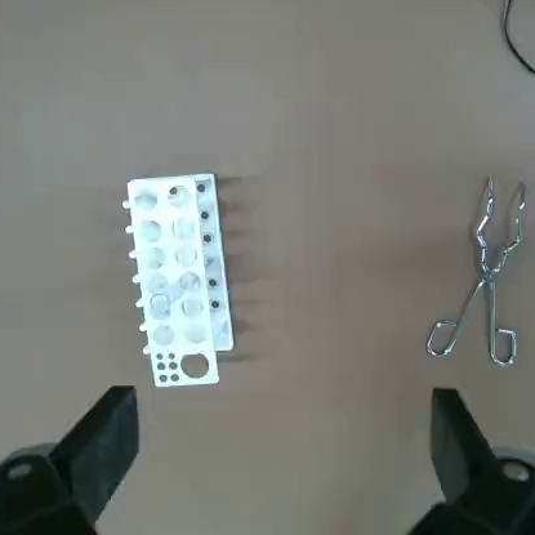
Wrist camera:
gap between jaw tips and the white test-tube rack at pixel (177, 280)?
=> Estimated at 38.8 centimetres.
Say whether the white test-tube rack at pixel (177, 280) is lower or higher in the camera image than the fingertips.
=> The white test-tube rack at pixel (177, 280) is higher in the camera image.
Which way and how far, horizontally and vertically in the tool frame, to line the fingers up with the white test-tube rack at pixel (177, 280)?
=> You'd move 14.0 centimetres left and 4.5 centimetres down.
